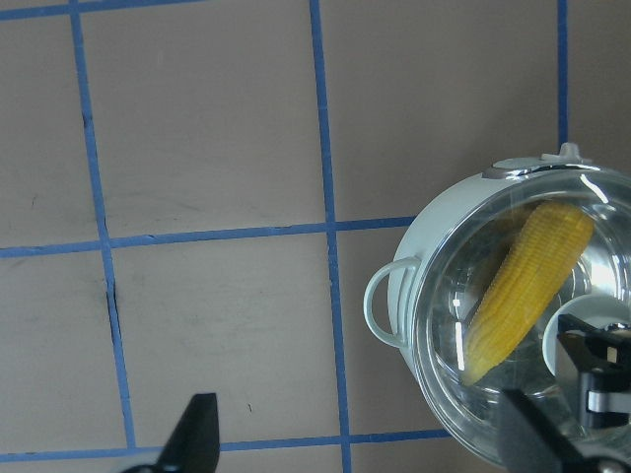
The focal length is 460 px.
true distance pixel <153, 41> to the table at pixel <198, 149> ... 114 mm.
estimated depth of the table at pixel <198, 149> ... 469 mm.
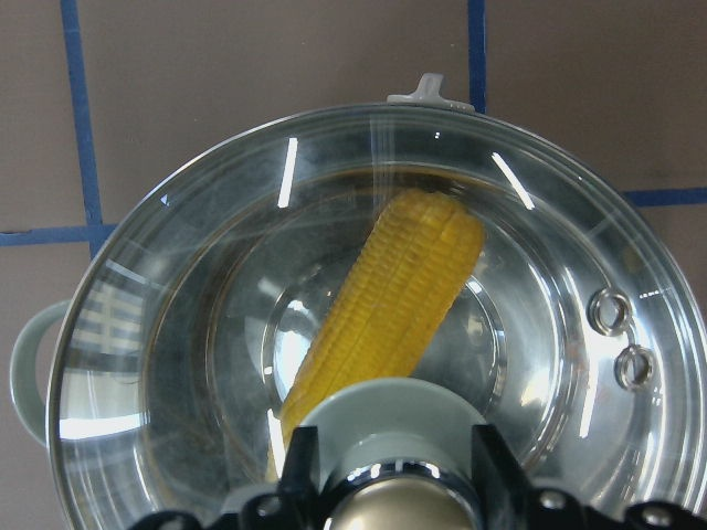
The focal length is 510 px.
true distance pixel <652, 343> to pixel <186, 457> ... 203 mm.
estimated depth of pixel <409, 392> ... 153 mm.
